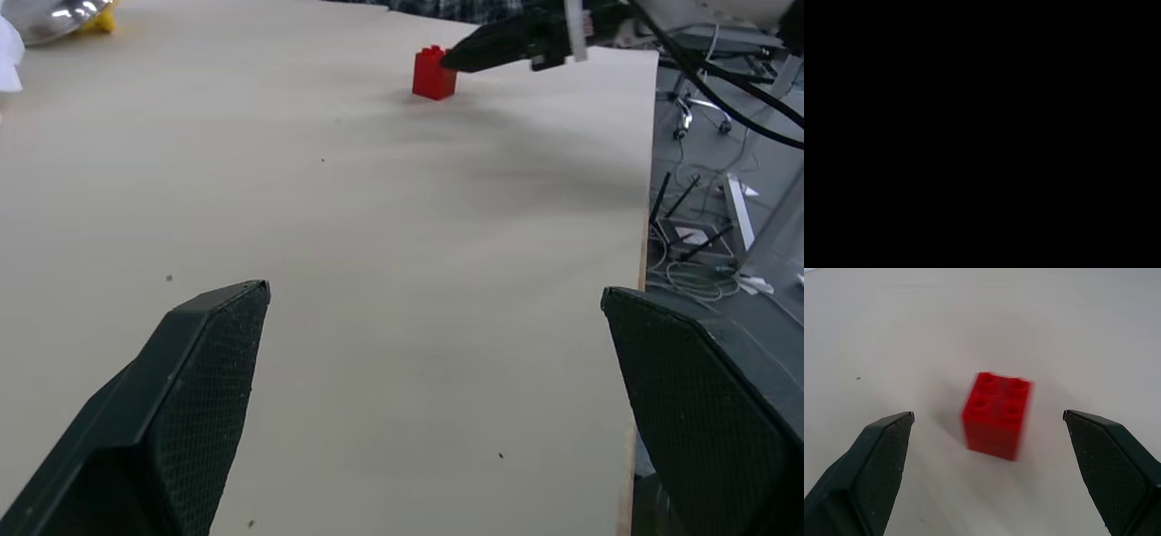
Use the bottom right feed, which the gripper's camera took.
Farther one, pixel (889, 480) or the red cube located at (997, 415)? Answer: The red cube located at (997, 415)
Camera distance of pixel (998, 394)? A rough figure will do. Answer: Approximately 12cm
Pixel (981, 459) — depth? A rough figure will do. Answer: Approximately 13cm
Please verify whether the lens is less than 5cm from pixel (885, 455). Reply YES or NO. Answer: NO
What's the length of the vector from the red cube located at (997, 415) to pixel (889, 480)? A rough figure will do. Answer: Approximately 6cm
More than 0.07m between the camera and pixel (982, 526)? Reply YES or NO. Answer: YES
